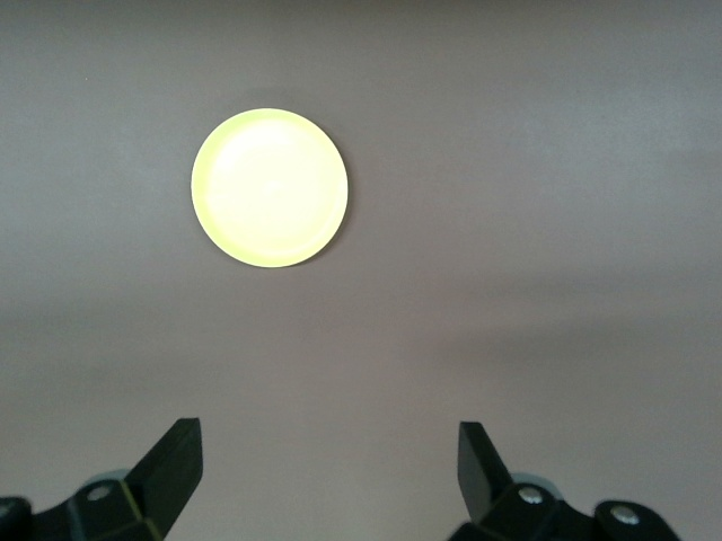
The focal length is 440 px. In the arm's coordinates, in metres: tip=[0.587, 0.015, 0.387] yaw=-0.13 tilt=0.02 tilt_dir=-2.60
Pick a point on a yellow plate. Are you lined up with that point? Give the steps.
Yellow plate: pixel (269, 183)
Going straight down, the gripper lands at: (356, 280)
Error right in the image ≈ -0.106 m
Error up in the image ≈ 0.121 m
Image right, in the arm's axes = (cos(yaw), sin(yaw)) = (cos(-0.13), sin(-0.13)) = (0.992, -0.130)
Image up, in the arm's axes = (-sin(yaw), cos(yaw)) = (0.130, 0.992)
Move = error right × image right + error up × image up = -0.106 × (0.992, -0.130) + 0.121 × (0.130, 0.992) = (-0.089, 0.134) m
Target = tip + move = (0.587, 0.015) + (-0.089, 0.134) = (0.498, 0.149) m
Distance to move = √((-0.089)² + 0.134²) = 0.161 m
Lined up (within 0.02 m)? 0.161 ≥ 0.02, so no
